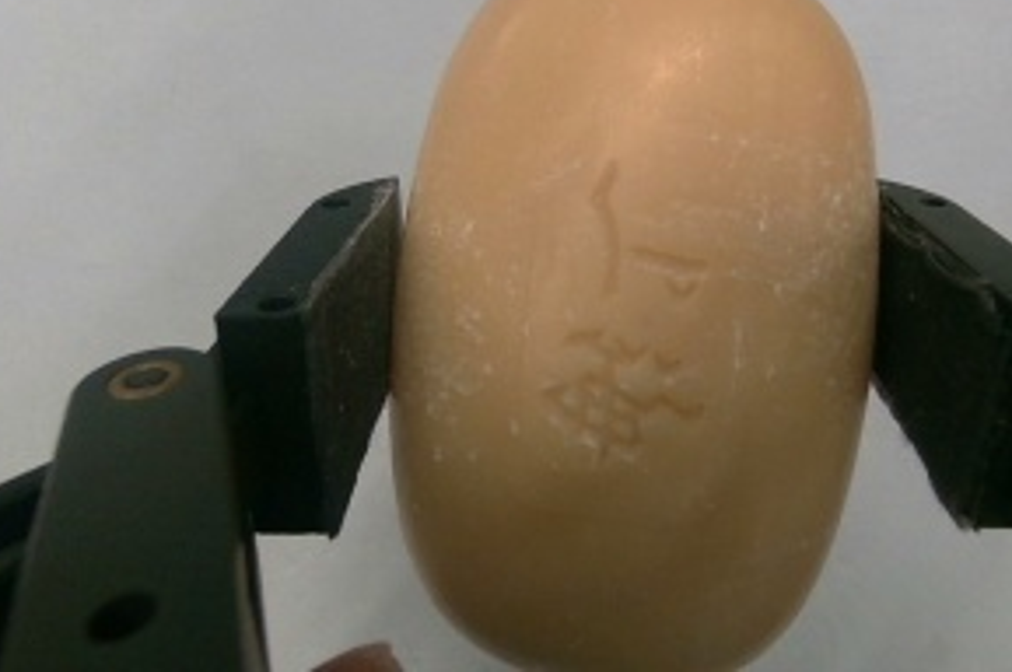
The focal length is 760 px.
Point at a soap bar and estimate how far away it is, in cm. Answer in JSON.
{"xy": [635, 278], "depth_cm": 8.0}
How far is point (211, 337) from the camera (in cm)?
16.8
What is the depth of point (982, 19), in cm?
17.8
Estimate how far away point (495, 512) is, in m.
0.083
